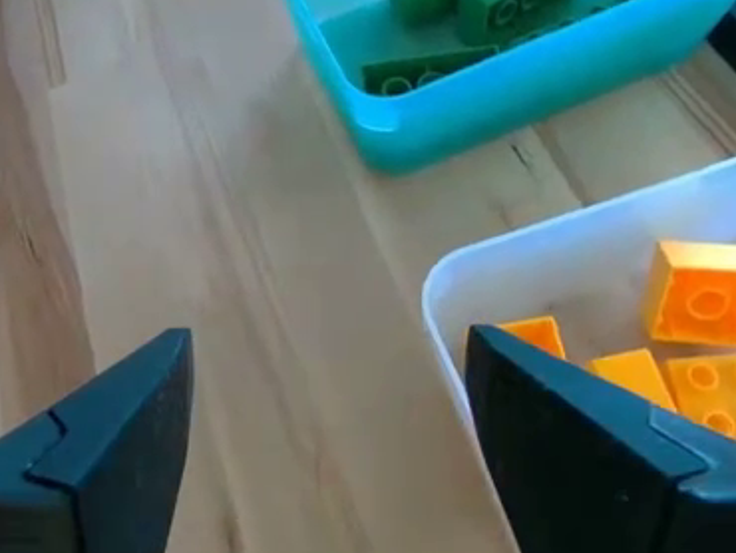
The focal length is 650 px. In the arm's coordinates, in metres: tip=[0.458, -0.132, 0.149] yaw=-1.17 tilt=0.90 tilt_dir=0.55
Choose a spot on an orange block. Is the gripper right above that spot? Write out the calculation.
Orange block: at (711, 279)
Spot straight below the gripper: (376, 498)
Offset right in the image ≈ 0.121 m
Offset up in the image ≈ 0.064 m
Image right, in the arm's axes = (cos(yaw), sin(yaw)) = (cos(-1.17), sin(-1.17)) = (0.390, -0.921)
Image up, in the arm's axes = (-sin(yaw), cos(yaw)) = (0.921, 0.390)
Move = offset right × image right + offset up × image up = 0.121 × (0.390, -0.921) + 0.064 × (0.921, 0.390) = (0.106, -0.086) m
Target = tip + move = (0.458, -0.132) + (0.106, -0.086) = (0.564, -0.218) m
Length of the move = √(0.106² + (-0.086)²) = 0.136 m
Lined up (within 0.02 m)? 0.136 ≥ 0.02, so no
